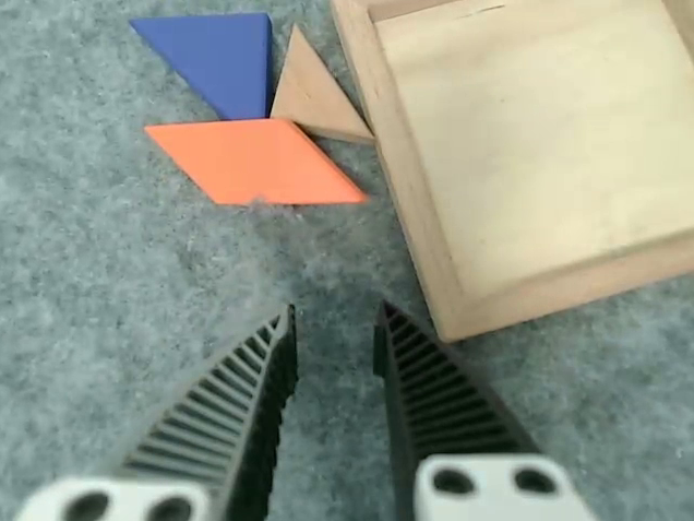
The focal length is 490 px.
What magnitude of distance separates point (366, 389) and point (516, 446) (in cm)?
6.1

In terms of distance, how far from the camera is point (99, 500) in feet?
0.23

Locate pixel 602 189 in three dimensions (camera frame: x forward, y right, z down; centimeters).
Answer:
(14.8, 7.6, -2.1)

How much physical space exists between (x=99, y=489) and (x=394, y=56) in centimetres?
14.0

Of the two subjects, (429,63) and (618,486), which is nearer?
(618,486)

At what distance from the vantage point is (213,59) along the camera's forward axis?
154 mm

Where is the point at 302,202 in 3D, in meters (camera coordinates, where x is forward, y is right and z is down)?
(0.149, -0.013, -0.017)

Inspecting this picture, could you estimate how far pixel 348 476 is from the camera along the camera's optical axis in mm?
134

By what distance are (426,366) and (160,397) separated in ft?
0.26

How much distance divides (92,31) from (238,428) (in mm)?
149

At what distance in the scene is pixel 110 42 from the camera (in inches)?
6.53

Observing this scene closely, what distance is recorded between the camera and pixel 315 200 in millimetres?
148

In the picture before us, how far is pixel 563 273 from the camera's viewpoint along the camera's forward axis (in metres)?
0.14

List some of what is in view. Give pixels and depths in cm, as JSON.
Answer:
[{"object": "wooden triangle", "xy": [309, 97], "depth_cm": 15.1}, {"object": "dark blue triangle", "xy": [216, 48], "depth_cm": 15.5}, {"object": "orange parallelogram", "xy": [253, 161], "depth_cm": 14.5}]

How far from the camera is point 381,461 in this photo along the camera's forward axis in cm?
13.4

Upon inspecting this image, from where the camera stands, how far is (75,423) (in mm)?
139

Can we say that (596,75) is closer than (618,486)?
No

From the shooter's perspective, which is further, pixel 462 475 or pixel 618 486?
pixel 618 486
